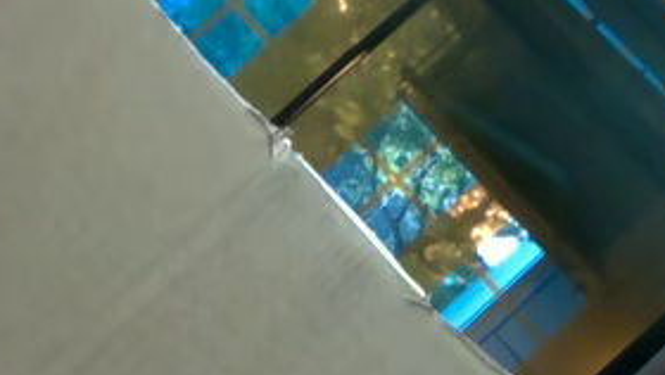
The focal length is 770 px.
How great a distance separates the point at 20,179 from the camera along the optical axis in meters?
0.516

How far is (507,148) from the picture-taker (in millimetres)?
2453

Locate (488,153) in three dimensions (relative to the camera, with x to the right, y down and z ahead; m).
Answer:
(0.492, -0.109, 2.458)

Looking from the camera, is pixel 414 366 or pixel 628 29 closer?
pixel 414 366

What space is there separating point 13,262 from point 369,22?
2.143 m

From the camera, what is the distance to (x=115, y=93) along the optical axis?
518 millimetres

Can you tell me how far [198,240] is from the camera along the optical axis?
0.510 meters

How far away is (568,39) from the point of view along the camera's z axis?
246.7 centimetres

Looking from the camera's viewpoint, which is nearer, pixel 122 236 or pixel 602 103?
pixel 122 236

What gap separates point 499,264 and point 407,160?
1.441ft

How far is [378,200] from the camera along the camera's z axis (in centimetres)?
247.9

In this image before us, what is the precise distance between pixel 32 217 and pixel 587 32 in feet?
7.399

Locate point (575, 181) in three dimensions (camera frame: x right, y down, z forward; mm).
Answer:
(756, -18, 2414)

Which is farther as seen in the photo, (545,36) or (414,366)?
(545,36)

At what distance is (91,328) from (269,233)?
135 mm

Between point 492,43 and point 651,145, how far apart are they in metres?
0.585

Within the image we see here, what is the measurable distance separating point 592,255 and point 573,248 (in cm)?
6.0

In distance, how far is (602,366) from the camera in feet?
7.570

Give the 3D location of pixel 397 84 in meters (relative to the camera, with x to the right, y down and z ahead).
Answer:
(0.210, -0.334, 2.510)

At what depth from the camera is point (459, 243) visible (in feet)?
8.022

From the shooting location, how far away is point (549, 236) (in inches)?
94.73
